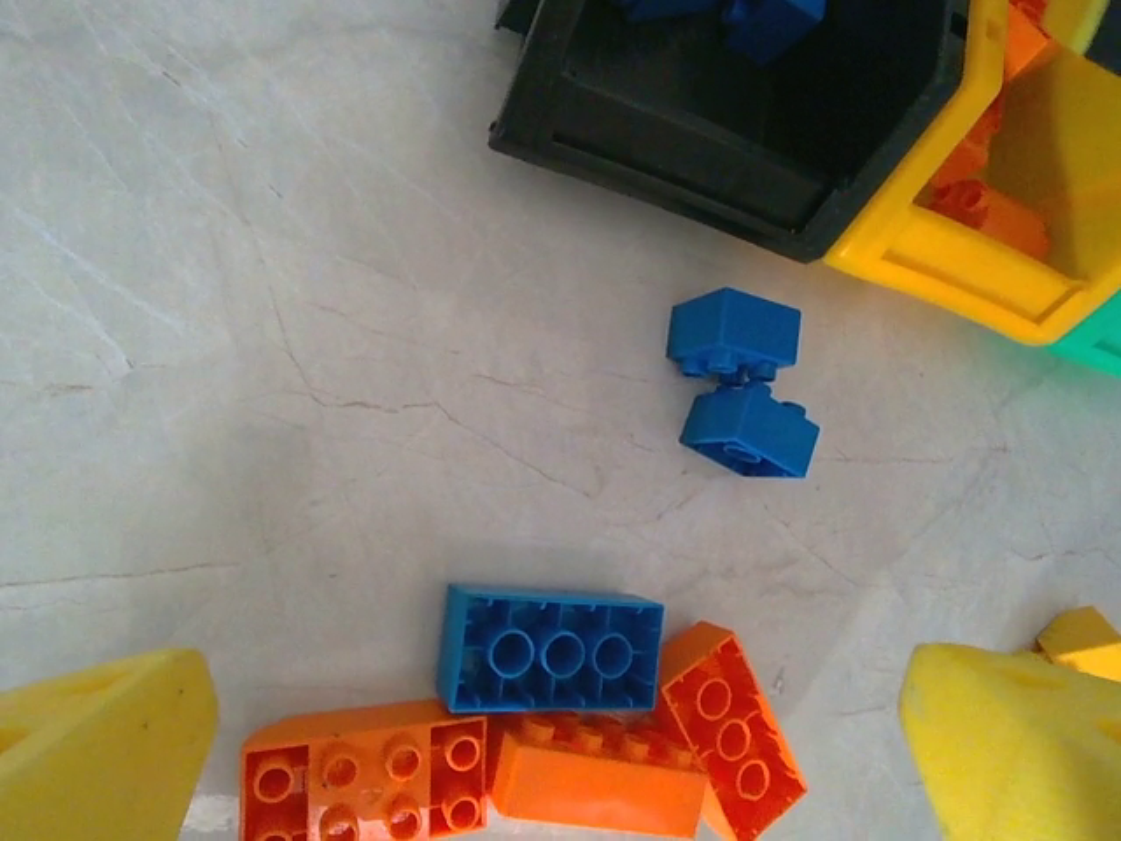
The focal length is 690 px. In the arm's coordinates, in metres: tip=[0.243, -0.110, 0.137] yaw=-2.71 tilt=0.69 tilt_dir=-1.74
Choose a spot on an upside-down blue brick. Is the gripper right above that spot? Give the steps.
Upside-down blue brick: pixel (550, 649)
Going straight down, the gripper lands at: (382, 580)
Gap right in the image ≈ 0.048 m
Gap up in the image ≈ -0.021 m
Image right, in the arm's axes = (cos(yaw), sin(yaw)) = (cos(-2.71), sin(-2.71)) = (-0.908, -0.418)
Image up, in the arm's axes = (-sin(yaw), cos(yaw)) = (0.418, -0.908)
Move = gap right × image right + gap up × image up = 0.048 × (-0.908, -0.418) + (-0.021) × (0.418, -0.908) = (-0.052, -0.001) m
Goal = tip + move = (0.243, -0.110) + (-0.052, -0.001) = (0.191, -0.111) m
Distance to move = √((-0.052)² + (-0.001)²) = 0.052 m
Lined up (within 0.02 m)? 0.052 ≥ 0.02, so no
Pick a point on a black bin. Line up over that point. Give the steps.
Black bin: pixel (736, 158)
Going straight down, the gripper lands at: (382, 580)
Gap right in the image ≈ 0.094 m
Gap up in the image ≈ 0.126 m
Image right, in the arm's axes = (cos(yaw), sin(yaw)) = (cos(-2.71), sin(-2.71)) = (-0.908, -0.418)
Image up, in the arm's axes = (-sin(yaw), cos(yaw)) = (0.418, -0.908)
Move = gap right × image right + gap up × image up = 0.094 × (-0.908, -0.418) + 0.126 × (0.418, -0.908) = (-0.033, -0.154) m
Goal = tip + move = (0.243, -0.110) + (-0.033, -0.154) = (0.210, -0.264) m
Distance to move = √((-0.033)² + (-0.154)²) = 0.157 m
Lined up before the move (within 0.02 m)? 0.157 ≥ 0.02, so no
